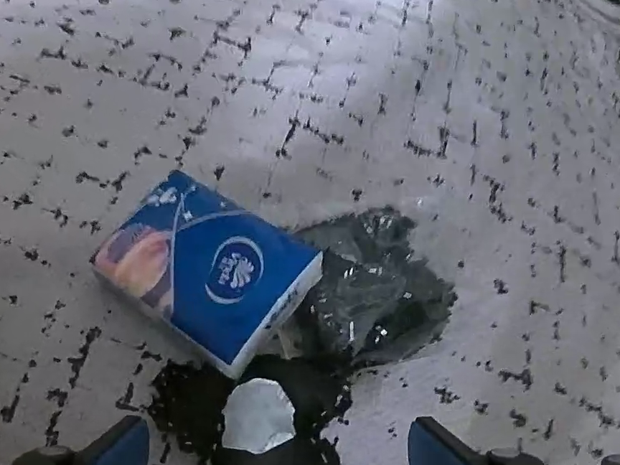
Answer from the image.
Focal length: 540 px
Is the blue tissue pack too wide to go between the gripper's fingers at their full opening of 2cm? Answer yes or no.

Yes

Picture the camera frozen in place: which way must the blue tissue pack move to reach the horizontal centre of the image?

Right

